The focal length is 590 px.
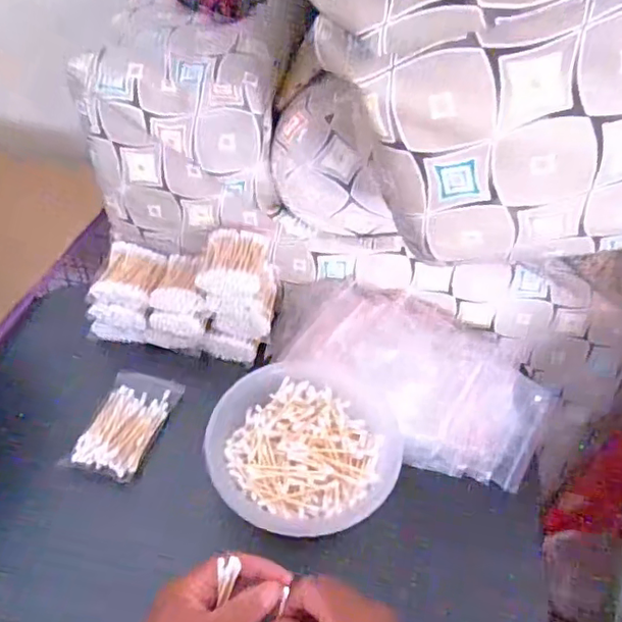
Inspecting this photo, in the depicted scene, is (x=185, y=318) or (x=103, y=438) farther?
(x=185, y=318)

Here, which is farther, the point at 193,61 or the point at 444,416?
the point at 444,416

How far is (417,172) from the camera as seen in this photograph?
38.6 centimetres

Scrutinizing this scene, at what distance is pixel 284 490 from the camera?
496 mm

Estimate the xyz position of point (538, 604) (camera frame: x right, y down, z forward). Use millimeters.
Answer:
(183, 236, 472)

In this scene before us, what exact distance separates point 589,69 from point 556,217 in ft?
0.333

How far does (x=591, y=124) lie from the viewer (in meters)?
0.341

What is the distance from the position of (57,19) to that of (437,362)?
0.736 metres

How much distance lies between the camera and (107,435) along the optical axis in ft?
1.826

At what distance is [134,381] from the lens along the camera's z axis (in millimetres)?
610

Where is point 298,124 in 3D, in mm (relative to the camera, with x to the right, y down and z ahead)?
(-11, -166, 526)

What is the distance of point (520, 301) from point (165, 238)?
1.292 ft

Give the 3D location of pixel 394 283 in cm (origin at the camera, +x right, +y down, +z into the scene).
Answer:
(9.1, -3.0, 64.7)

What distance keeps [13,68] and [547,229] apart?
2.669 feet

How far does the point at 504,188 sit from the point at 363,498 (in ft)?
0.898

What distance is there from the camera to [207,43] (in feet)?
1.722

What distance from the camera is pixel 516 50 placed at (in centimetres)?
32.4

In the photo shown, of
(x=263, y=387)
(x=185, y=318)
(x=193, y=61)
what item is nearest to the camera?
(x=193, y=61)

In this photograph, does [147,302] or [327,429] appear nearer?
[327,429]

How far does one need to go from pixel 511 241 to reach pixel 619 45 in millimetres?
143

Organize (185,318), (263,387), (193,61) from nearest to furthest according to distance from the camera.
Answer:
1. (193,61)
2. (263,387)
3. (185,318)

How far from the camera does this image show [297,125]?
526 mm

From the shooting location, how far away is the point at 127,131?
550 millimetres
